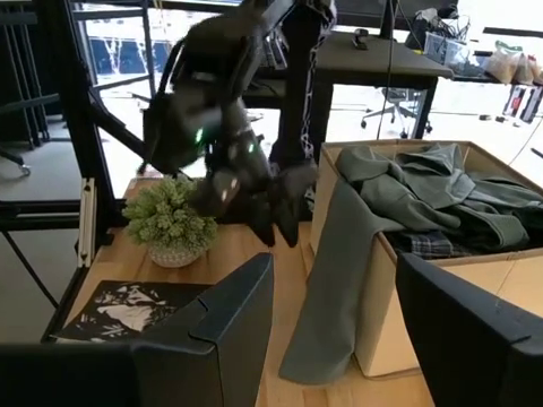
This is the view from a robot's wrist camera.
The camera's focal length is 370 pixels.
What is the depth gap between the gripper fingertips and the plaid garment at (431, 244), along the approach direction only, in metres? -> About 0.259 metres.
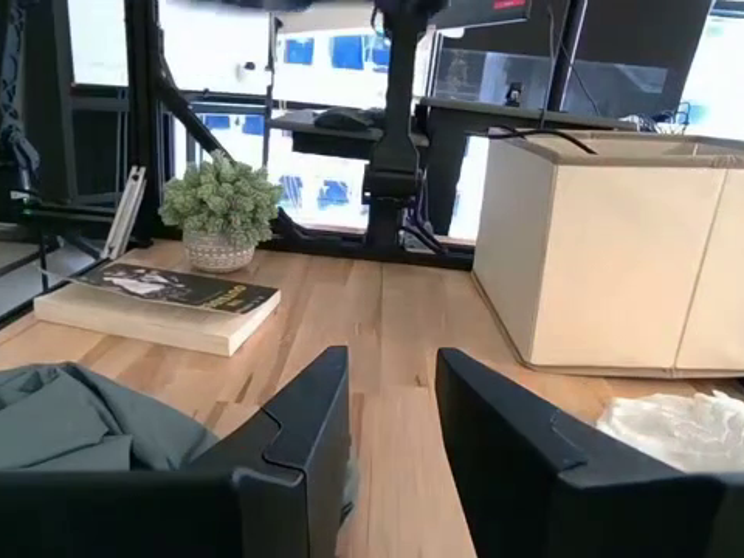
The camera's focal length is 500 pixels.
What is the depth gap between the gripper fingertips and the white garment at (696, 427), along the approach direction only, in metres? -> About 0.182 metres.
